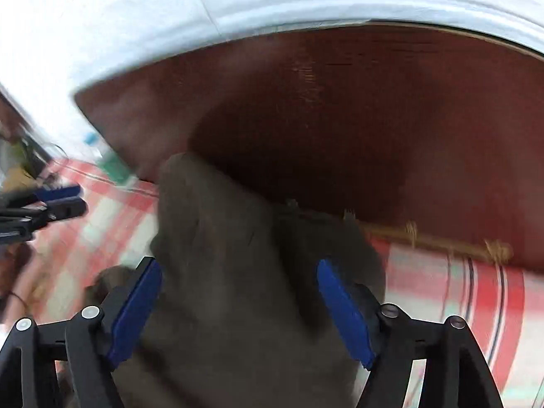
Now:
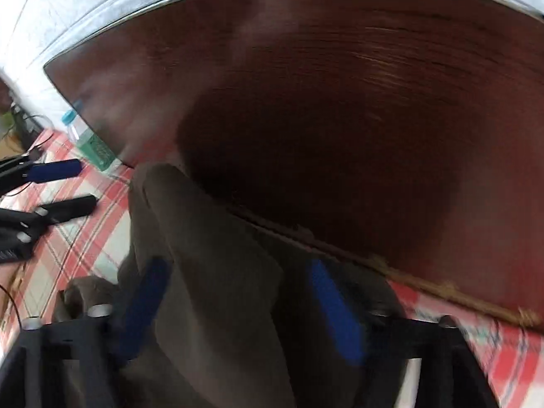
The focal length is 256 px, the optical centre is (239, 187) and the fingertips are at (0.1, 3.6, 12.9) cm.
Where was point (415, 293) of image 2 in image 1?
[388, 247]
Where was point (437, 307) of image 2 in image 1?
[408, 255]
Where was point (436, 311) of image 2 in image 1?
[408, 259]
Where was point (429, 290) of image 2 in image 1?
[398, 239]
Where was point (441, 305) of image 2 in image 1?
[412, 253]
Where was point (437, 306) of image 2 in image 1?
[408, 254]
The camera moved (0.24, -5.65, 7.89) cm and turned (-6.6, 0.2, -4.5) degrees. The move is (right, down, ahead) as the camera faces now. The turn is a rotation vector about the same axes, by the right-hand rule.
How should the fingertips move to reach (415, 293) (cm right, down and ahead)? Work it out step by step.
In image 1: (388, 247)
Lens distortion: too large to triangulate
Depth ~ 18.7 cm
Right of the camera ~ 16.9 cm
Down from the camera ~ 10.3 cm
From the fingertips = (right, down, depth) - fingertips = (16.9, 10.3, 18.7) - (0.1, 3.6, 12.9) = (16.8, 6.7, 5.8) cm
If I closed now, would that point be between the fingertips? no
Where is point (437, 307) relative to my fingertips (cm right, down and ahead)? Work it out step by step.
In image 1: (408, 255)
Lens distortion: too large to triangulate
Depth ~ 16.9 cm
Right of the camera ~ 19.0 cm
Down from the camera ~ 11.5 cm
From the fingertips = (right, down, depth) - fingertips = (19.0, 11.5, 16.9) - (0.1, 3.6, 12.9) = (18.9, 7.9, 4.0) cm
If I closed now, would that point be between the fingertips? no
